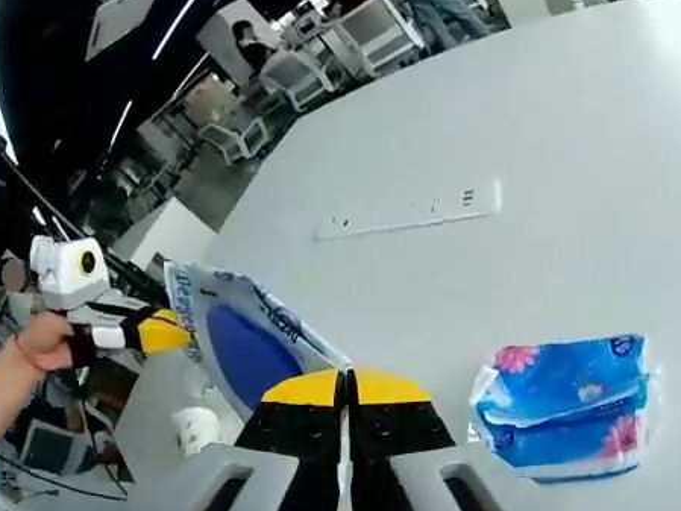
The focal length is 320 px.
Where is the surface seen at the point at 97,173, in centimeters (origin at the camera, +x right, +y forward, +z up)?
(-404.3, 406.9, 124.5)

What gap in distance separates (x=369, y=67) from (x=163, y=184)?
13.336ft

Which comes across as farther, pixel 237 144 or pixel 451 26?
pixel 237 144

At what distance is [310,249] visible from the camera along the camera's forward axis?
0.525m

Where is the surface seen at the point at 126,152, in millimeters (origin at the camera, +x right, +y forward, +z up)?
(-3629, 4327, 1649)

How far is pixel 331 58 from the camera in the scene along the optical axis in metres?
2.830

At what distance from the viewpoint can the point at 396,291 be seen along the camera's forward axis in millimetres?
359

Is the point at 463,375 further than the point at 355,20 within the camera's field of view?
No

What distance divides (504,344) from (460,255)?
0.118 meters

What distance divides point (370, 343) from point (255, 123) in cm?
320.3

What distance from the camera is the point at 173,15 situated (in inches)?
134.78

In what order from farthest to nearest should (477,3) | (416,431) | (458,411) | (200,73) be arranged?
1. (200,73)
2. (477,3)
3. (458,411)
4. (416,431)

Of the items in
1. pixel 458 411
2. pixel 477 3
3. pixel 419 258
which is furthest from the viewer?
pixel 477 3

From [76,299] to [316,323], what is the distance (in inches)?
11.37

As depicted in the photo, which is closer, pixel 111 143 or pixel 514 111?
pixel 514 111

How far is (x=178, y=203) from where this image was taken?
2035mm

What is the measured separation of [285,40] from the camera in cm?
314.9

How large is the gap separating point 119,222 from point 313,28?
418.0cm

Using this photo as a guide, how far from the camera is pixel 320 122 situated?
3.046 feet

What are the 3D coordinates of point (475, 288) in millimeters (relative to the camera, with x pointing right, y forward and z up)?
(133, 296, -35)

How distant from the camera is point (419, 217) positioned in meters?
0.406

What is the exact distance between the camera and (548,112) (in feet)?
1.166

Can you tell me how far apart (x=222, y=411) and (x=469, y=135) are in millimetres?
555
